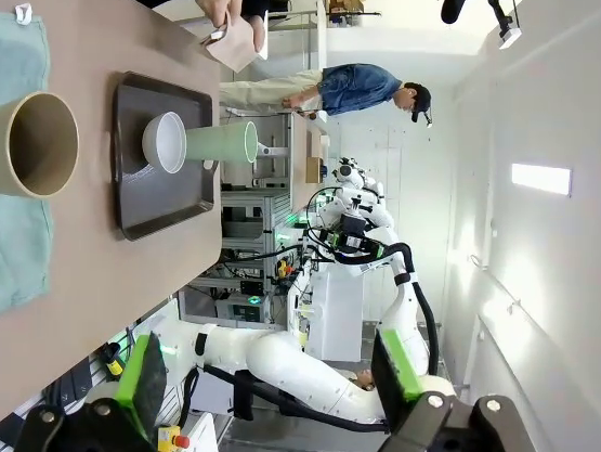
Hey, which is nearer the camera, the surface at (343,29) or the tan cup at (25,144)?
The tan cup at (25,144) sits closer.
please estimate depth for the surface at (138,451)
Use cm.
Somewhere near 7.7 centimeters.
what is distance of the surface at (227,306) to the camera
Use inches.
Looks like 136.1 inches.
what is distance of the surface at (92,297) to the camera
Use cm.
Roughly 55.6 centimeters.
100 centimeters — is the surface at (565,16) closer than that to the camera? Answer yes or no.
No.
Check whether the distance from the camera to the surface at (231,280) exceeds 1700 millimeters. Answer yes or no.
Yes.
